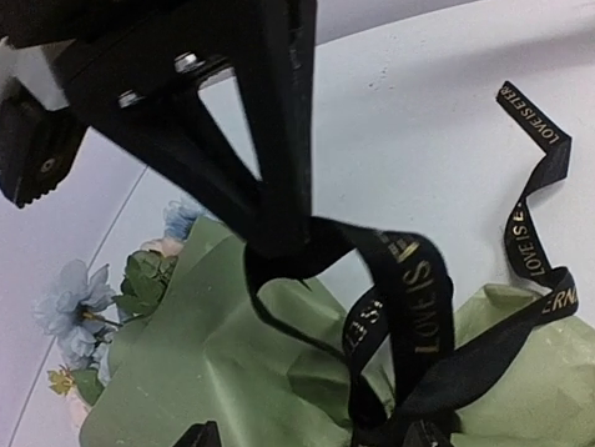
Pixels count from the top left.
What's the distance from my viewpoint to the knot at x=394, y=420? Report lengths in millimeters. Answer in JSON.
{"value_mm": 152}
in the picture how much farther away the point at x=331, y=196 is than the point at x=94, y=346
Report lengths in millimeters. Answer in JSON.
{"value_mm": 73}
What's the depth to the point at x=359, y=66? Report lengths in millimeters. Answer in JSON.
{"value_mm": 516}
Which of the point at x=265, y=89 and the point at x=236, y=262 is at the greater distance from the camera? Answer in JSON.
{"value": "point at x=236, y=262"}
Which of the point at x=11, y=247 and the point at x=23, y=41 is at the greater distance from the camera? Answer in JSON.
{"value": "point at x=11, y=247"}
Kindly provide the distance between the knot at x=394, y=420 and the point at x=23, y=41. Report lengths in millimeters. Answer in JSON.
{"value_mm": 173}
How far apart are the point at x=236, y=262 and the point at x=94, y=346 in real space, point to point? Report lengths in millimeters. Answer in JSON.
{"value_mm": 183}
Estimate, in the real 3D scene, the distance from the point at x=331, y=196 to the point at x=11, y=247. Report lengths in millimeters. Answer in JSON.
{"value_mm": 471}
